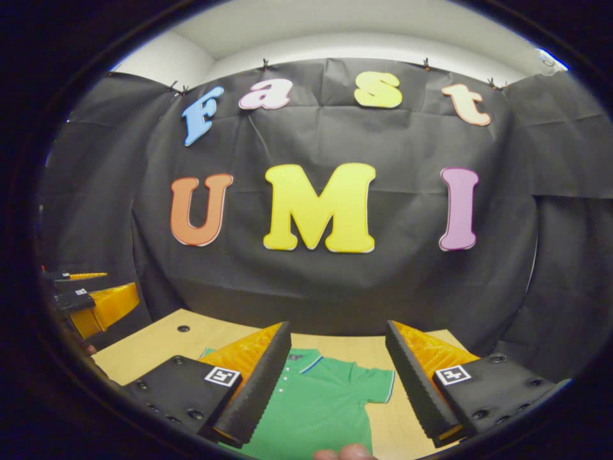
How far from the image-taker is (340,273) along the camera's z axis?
61.2 cm

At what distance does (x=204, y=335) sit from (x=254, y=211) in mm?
541

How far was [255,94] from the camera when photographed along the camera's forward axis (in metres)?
0.712

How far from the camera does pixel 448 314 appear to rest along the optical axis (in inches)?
21.77

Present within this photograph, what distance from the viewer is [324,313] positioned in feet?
2.063

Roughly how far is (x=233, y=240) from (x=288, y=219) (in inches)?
8.60

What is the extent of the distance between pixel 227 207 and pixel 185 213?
0.670ft

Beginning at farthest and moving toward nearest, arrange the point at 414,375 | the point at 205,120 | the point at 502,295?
the point at 205,120
the point at 502,295
the point at 414,375

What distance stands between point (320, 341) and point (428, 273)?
17.51 inches

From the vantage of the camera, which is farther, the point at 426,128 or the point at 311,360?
the point at 426,128

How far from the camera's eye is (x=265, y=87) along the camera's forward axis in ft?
2.329

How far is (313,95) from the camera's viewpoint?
0.677 meters

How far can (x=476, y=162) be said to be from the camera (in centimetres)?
51.1

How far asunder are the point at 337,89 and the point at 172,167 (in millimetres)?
804

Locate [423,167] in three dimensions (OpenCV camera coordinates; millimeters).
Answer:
(381, -240, 571)

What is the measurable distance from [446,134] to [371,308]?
0.767 meters

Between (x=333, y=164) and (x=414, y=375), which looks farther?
(x=333, y=164)

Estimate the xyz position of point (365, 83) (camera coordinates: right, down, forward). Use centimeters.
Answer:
(21.9, -71.1, 63.1)

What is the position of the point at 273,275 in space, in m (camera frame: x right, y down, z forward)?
(-0.110, 0.166, 0.653)

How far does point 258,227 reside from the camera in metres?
0.676

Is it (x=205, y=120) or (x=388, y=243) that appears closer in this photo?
(x=388, y=243)

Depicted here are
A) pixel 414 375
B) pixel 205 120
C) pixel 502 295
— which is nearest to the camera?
pixel 414 375

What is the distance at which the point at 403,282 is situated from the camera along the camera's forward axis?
22.76 inches
